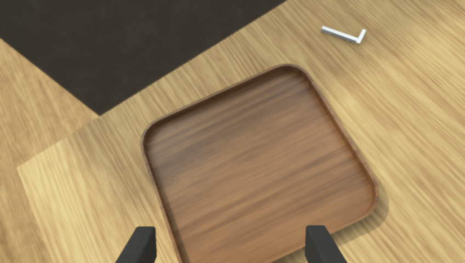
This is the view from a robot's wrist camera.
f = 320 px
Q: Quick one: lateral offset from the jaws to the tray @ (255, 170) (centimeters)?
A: 3 cm to the right
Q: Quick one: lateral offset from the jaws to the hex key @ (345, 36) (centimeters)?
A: 14 cm to the right
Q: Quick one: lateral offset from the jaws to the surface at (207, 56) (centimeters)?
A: 3 cm to the left
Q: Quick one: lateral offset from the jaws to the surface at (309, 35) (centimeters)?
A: 10 cm to the right
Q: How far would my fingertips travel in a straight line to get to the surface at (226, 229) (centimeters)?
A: 18 cm
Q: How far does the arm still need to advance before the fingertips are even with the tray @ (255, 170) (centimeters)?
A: 19 cm
